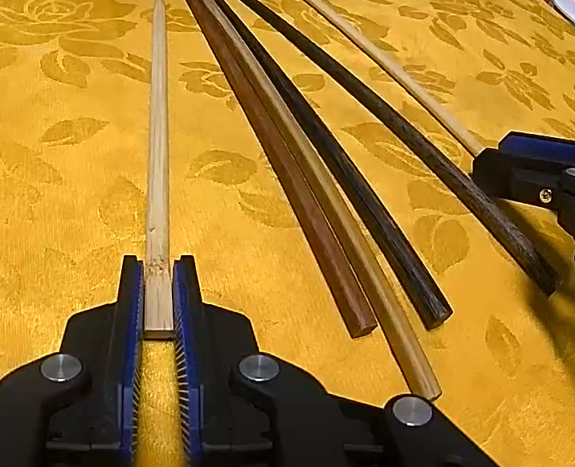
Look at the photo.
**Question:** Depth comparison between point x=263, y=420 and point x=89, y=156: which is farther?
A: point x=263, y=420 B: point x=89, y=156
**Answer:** B: point x=89, y=156

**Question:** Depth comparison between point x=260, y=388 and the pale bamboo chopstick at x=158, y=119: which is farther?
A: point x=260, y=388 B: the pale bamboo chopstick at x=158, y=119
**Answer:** B: the pale bamboo chopstick at x=158, y=119

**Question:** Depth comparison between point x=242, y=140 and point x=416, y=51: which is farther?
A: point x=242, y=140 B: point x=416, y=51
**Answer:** B: point x=416, y=51

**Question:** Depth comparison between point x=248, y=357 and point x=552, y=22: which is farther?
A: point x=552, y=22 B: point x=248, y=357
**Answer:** A: point x=552, y=22

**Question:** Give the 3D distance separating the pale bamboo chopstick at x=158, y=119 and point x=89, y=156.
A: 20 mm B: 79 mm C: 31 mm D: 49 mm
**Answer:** C: 31 mm

